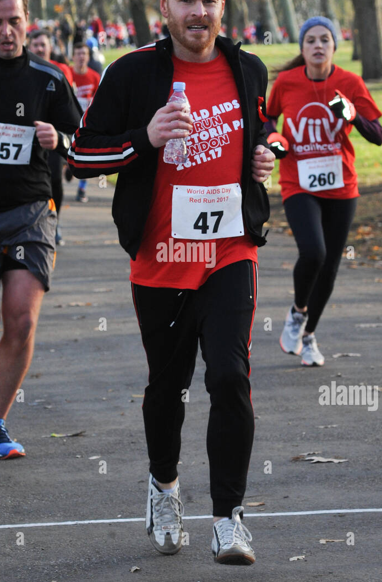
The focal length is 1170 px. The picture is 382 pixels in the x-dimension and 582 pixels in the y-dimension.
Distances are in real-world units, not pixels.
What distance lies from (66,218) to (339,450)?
10446mm

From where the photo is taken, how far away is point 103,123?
432cm

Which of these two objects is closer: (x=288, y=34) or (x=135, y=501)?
(x=135, y=501)

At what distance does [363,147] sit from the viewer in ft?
73.8

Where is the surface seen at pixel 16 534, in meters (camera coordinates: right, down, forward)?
(-0.71, 1.00, 4.80)

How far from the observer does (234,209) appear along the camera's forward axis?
4.34 m

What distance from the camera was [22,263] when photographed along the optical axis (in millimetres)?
5902

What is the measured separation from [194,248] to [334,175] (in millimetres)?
3565

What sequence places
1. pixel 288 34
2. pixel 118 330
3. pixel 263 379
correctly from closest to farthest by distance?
pixel 263 379
pixel 118 330
pixel 288 34

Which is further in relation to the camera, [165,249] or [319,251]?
[319,251]

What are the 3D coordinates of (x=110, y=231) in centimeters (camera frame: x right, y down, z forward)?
(-103, -76, 1488)

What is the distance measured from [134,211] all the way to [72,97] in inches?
80.7

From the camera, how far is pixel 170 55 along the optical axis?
4.32 meters

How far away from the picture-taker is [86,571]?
4338mm

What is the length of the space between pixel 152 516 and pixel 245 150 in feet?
4.75

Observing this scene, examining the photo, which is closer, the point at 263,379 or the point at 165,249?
the point at 165,249

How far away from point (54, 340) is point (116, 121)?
15.7 feet

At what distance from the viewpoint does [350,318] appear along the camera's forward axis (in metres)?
9.58

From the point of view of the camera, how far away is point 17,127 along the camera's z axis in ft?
19.3

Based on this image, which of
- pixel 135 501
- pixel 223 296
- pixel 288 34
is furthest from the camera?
pixel 288 34

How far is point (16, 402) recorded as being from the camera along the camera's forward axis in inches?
284

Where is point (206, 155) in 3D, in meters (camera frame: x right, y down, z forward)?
(0.06, -0.50, 4.30)

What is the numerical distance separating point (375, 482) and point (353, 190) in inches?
116
